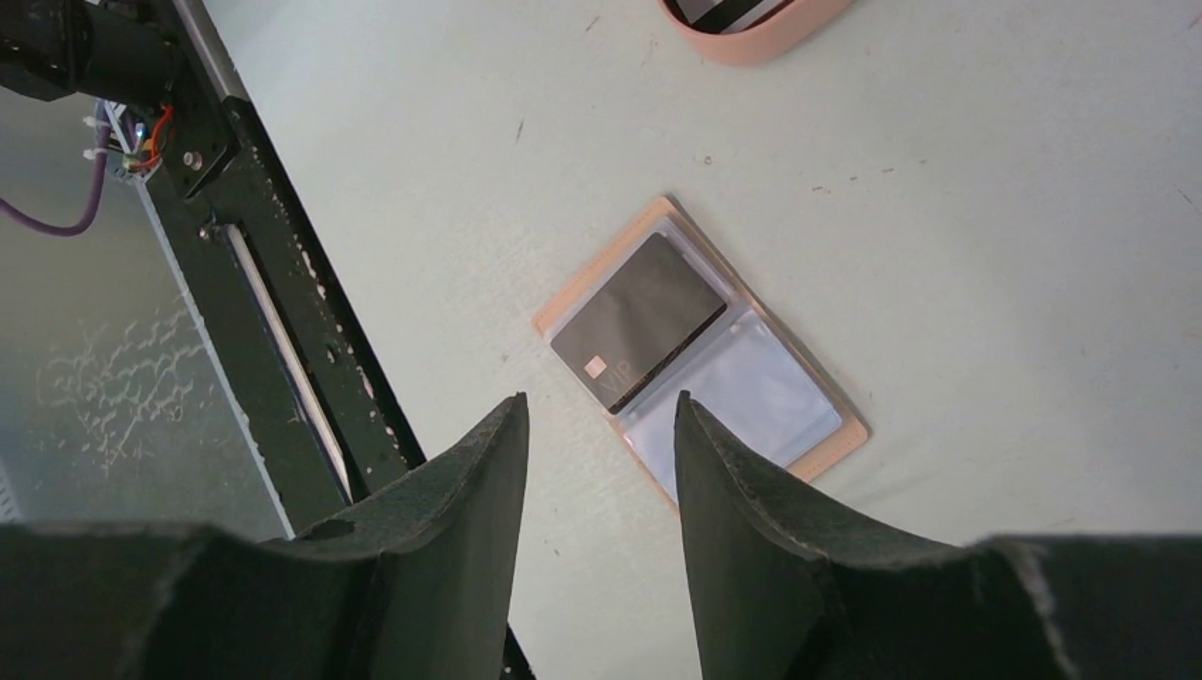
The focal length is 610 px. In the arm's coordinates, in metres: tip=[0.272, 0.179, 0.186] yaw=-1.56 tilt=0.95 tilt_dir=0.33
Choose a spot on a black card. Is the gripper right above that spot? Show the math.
Black card: pixel (652, 308)
Where the gripper would land: (735, 371)
Offset right in the image ~ -0.042 m
Offset up in the image ~ 0.031 m
Image right, in the arm's axes = (cos(yaw), sin(yaw)) = (cos(-1.56), sin(-1.56)) = (0.011, -1.000)
Image up, in the arm's axes = (-sin(yaw), cos(yaw)) = (1.000, 0.011)
Move = offset right * image right + offset up * image up = -0.042 * (0.011, -1.000) + 0.031 * (1.000, 0.011) = (0.031, 0.042) m
Goal = tip + move = (0.272, 0.179) + (0.031, 0.042) = (0.303, 0.221) m
Distance to move = sqrt(0.031**2 + 0.042**2) = 0.052 m
Lined up (within 0.02 m)? 0.052 >= 0.02, so no
